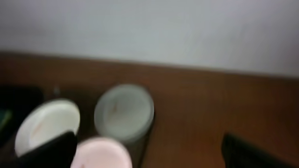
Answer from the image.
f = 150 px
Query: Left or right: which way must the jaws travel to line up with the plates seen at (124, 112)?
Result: Left.
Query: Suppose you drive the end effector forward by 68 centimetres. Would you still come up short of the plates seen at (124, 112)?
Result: No.
